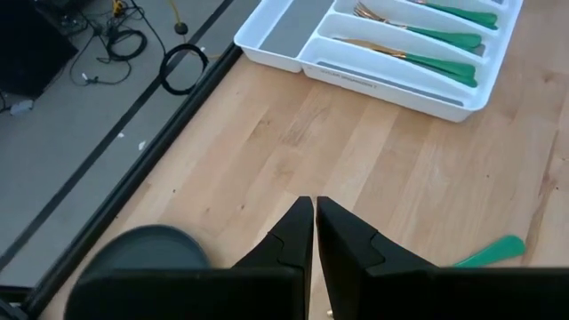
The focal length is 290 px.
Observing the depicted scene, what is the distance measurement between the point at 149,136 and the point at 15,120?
3.405 feet

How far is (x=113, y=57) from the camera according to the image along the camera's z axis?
1942 mm

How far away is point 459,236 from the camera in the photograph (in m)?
0.335

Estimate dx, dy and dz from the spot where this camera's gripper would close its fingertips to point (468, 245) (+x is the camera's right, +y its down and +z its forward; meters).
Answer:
(0.200, 0.077, 0.219)

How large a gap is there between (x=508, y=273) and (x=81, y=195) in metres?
1.847

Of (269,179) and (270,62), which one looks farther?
(270,62)

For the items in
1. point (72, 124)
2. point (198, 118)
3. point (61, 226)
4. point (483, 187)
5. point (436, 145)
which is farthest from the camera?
point (72, 124)

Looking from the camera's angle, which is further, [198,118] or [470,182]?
[198,118]

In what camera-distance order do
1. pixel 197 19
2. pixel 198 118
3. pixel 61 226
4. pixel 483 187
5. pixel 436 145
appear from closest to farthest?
pixel 483 187, pixel 436 145, pixel 198 118, pixel 61 226, pixel 197 19

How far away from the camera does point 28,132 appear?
1.779 m

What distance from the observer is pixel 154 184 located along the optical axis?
44.0cm

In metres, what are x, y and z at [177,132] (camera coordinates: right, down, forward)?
(-0.179, -0.050, 0.469)

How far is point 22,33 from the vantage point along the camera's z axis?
68.96 inches

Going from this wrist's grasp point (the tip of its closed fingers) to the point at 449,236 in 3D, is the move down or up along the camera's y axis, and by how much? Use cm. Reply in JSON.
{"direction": "down", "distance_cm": 6.8}

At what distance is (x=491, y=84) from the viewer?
36.4 cm

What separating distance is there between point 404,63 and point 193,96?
339mm

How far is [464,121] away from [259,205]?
308 millimetres

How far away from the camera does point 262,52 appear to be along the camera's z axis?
0.467 m

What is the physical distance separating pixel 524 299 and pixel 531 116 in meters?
0.468

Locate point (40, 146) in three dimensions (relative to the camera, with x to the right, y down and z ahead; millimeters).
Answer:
(-1478, -99, 1710)

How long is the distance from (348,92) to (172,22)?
6.544 feet

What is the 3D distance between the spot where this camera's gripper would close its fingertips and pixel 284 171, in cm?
30.2

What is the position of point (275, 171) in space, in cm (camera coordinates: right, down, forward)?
(-1.7, 1.2, 41.4)

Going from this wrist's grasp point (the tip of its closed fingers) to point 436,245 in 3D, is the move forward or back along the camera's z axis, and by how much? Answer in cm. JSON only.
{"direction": "forward", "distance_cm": 22.6}

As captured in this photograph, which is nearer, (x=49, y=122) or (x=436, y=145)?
(x=436, y=145)

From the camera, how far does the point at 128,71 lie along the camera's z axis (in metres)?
1.860

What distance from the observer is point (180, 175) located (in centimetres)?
43.8
